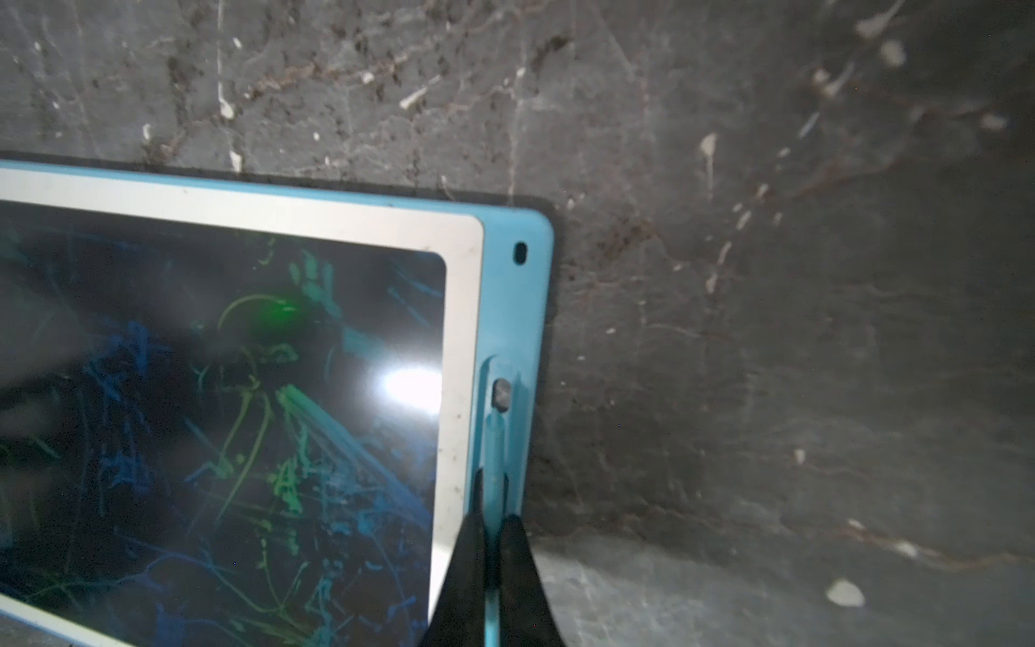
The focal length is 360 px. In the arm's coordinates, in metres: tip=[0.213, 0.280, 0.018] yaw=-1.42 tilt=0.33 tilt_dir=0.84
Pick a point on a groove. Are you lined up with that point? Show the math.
Groove: pixel (506, 371)
Spot straight below the gripper: (511, 511)
Error right in the picture ≈ -0.002 m
Error up in the picture ≈ 0.040 m
Picture right, in the arm's axes = (cos(yaw), sin(yaw)) = (cos(-1.42), sin(-1.42)) = (0.150, -0.989)
Picture up, in the arm's axes = (-sin(yaw), cos(yaw)) = (0.989, 0.150)
Move = error right × picture right + error up × picture up = -0.002 × (0.150, -0.989) + 0.040 × (0.989, 0.150) = (0.039, 0.008) m
New position = tip + move = (0.213, 0.280) + (0.039, 0.008) = (0.252, 0.288) m
Distance to move = √(0.039² + 0.008²) = 0.040 m
Lined up (within 0.02 m)? 0.040 ≥ 0.02, so no
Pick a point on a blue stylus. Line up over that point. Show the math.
Blue stylus: pixel (496, 448)
Spot straight below the gripper: (511, 511)
Error right in the picture ≈ -0.003 m
Error up in the picture ≈ 0.022 m
Picture right, in the arm's axes = (cos(yaw), sin(yaw)) = (cos(-1.42), sin(-1.42)) = (0.150, -0.989)
Picture up, in the arm's axes = (-sin(yaw), cos(yaw)) = (0.989, 0.150)
Move = error right × picture right + error up × picture up = -0.003 × (0.150, -0.989) + 0.022 × (0.989, 0.150) = (0.021, 0.006) m
New position = tip + move = (0.213, 0.280) + (0.021, 0.006) = (0.234, 0.286) m
Distance to move = √(0.021² + 0.006²) = 0.022 m
Lined up before the move (within 0.02 m)? 0.022 ≥ 0.02, so no
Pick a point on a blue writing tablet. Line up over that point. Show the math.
Blue writing tablet: pixel (530, 314)
Spot straight below the gripper: (511, 511)
Error right in the picture ≈ 0.004 m
Error up in the picture ≈ 0.054 m
Picture right, in the arm's axes = (cos(yaw), sin(yaw)) = (cos(-1.42), sin(-1.42)) = (0.150, -0.989)
Picture up, in the arm's axes = (-sin(yaw), cos(yaw)) = (0.989, 0.150)
Move = error right × picture right + error up × picture up = 0.004 × (0.150, -0.989) + 0.054 × (0.989, 0.150) = (0.054, 0.004) m
New position = tip + move = (0.213, 0.280) + (0.054, 0.004) = (0.267, 0.284) m
Distance to move = √(0.054² + 0.004²) = 0.054 m
Lined up before the move (within 0.02 m)? 0.054 ≥ 0.02, so no
